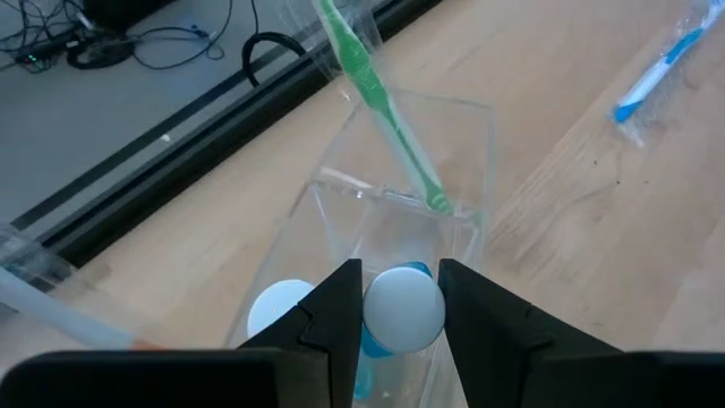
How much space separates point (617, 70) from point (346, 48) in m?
0.234

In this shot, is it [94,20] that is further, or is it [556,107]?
[94,20]

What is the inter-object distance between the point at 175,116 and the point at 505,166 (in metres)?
1.568

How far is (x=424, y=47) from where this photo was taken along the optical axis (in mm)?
293

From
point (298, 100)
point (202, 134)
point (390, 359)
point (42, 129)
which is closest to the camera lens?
point (390, 359)

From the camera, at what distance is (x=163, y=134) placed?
4.746ft

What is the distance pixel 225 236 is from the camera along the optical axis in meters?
0.220

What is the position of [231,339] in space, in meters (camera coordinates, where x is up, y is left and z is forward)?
(-0.068, 0.069, 0.189)

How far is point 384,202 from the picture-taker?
22.4 centimetres

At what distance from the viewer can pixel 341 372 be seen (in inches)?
2.78

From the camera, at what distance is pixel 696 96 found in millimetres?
245

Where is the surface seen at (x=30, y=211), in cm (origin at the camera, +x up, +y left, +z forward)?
(-1.3, 121.3, 131.2)

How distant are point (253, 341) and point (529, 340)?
0.047m

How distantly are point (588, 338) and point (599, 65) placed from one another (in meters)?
0.277

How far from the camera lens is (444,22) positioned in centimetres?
30.6

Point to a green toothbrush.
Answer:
(385, 108)

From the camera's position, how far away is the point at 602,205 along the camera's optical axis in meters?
0.211

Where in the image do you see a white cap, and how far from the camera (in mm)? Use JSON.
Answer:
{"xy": [402, 308], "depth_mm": 92}

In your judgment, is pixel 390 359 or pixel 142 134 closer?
pixel 390 359
